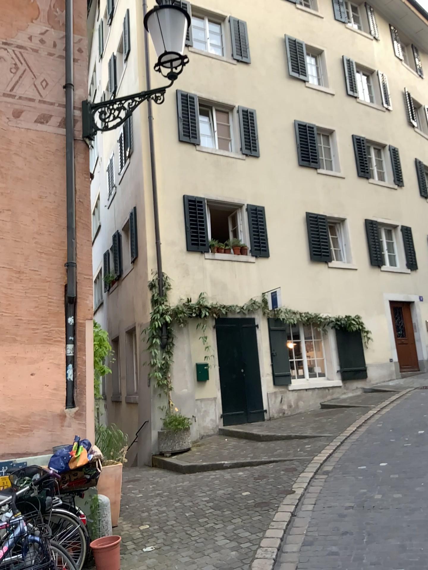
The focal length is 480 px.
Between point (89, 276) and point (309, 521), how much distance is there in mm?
3090

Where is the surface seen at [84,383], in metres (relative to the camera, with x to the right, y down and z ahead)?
(-1.20, 0.92, 4.42)

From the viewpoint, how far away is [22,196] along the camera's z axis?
14.8 feet

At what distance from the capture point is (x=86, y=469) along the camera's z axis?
394 cm

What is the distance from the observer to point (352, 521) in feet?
14.1

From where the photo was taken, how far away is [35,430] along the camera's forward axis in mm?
4168

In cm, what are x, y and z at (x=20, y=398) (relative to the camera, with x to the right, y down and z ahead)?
(-169, 100, 415)

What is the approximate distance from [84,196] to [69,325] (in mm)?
1307

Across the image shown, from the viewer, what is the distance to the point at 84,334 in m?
4.48

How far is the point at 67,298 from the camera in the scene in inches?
179

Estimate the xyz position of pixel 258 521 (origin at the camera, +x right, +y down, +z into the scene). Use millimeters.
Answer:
(413, 2247, 4523)

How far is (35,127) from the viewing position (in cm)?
478

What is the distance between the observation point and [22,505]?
3305 millimetres

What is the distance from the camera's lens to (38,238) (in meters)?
4.49

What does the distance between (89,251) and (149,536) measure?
276 cm
